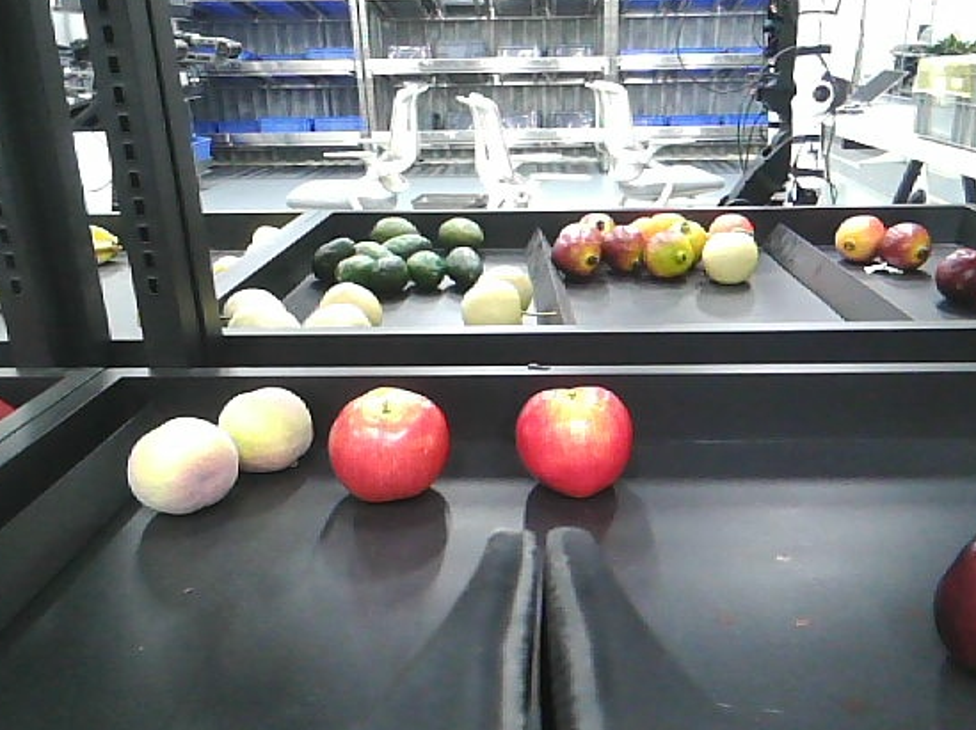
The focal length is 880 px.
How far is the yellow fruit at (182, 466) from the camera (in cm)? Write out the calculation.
Physical size: about 7.2 cm
Edges: (162, 425), (202, 506)
Apparent size = sqrt((202 - 162)^2 + (506 - 425)^2) = 90 px
Depth = focal length * physical size / apparent size = 880 * 7.2 / 90 = 70.4 cm
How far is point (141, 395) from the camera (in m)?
0.83
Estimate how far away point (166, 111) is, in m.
0.81
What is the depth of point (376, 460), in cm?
69.3
